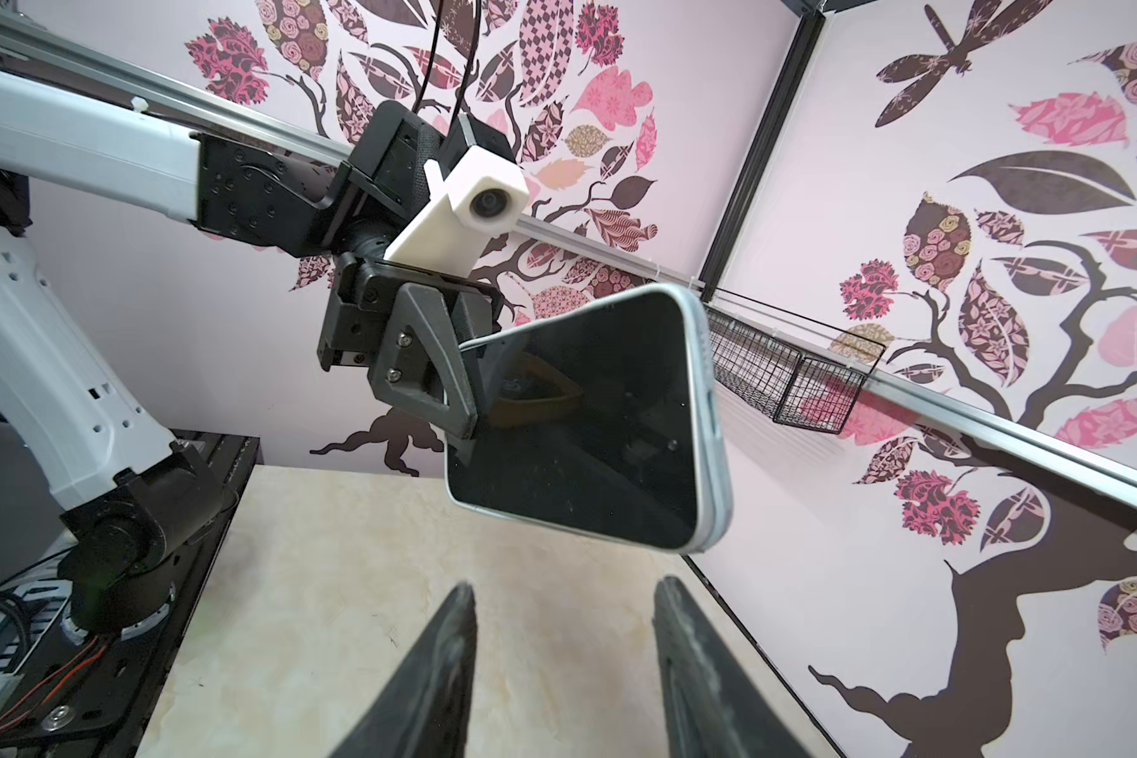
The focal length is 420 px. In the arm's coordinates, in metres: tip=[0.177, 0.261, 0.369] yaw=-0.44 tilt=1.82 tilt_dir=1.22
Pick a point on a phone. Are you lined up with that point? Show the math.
Phone: pixel (592, 453)
Spot straight below the gripper: below the image
Error right in the image ≈ 0.003 m
Error up in the image ≈ 0.051 m
Image right, in the arm's axes = (cos(yaw), sin(yaw)) = (cos(-0.44), sin(-0.44)) = (0.905, -0.426)
Image up, in the arm's axes = (-sin(yaw), cos(yaw)) = (0.426, 0.905)
Move = error right × image right + error up × image up = 0.003 × (0.905, -0.426) + 0.051 × (0.426, 0.905) = (0.024, 0.045) m
New position = tip + move = (0.177, 0.261) + (0.024, 0.045) = (0.201, 0.306) m
Length of the move = √(0.024² + 0.045²) = 0.051 m
Lined up (within 0.02 m)? 0.051 ≥ 0.02, so no
